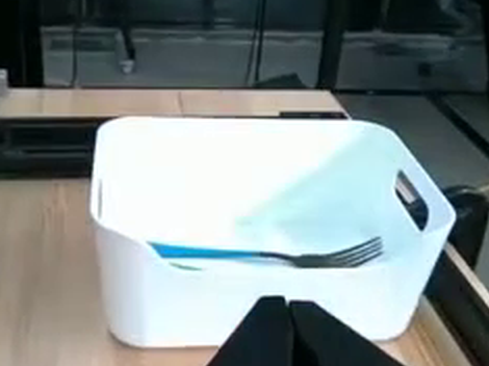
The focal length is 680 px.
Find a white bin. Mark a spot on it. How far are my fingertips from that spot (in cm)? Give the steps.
Where the fingertips would meet: at (295, 323), depth ≈ 10.9 cm
White bin: at (281, 186), depth ≈ 47.4 cm
Ahead = object depth - fingertip depth = 47.4 - 10.9 = 36.5 cm
Right of the fingertips ≈ 2.6 cm
Down from the fingertips ≈ -3.4 cm
Distance = sqrt(ahead^2 + right^2 + down^2) = sqrt(36.5^2 + 2.6^2 + (-3.4)^2) = 36.8 cm
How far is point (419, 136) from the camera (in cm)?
276.7
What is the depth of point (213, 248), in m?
0.46
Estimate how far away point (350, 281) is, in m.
0.36
